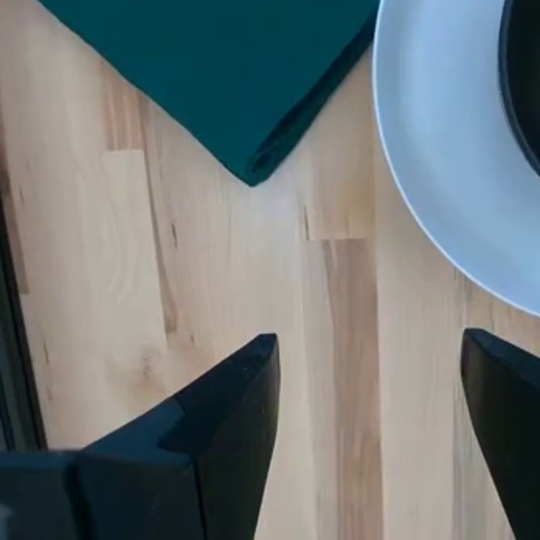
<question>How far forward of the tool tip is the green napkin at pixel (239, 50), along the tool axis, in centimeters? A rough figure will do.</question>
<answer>18 cm</answer>
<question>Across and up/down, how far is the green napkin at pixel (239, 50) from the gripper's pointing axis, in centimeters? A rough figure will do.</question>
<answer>left 5 cm, up 7 cm</answer>
